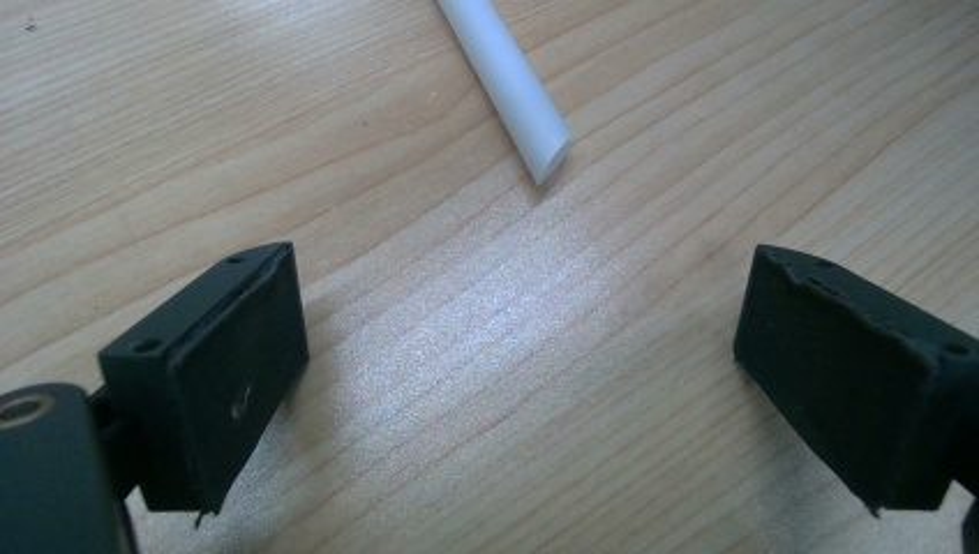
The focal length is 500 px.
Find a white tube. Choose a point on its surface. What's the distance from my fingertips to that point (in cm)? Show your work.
Where the fingertips would meet: pixel (534, 286), depth ≈ 11.2 cm
White tube: pixel (516, 98), depth ≈ 11.6 cm
Ahead = object depth - fingertip depth = 11.6 - 11.2 = 0.4 cm
Right of the fingertips ≈ -0.4 cm
Down from the fingertips ≈ -4.4 cm
Distance = √(ahead² + right² + down²) = √(0.4² + (-0.4)² + (-4.4)²) = 4.4 cm
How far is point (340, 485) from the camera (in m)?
0.091
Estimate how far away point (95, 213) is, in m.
0.112
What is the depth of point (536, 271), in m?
0.109
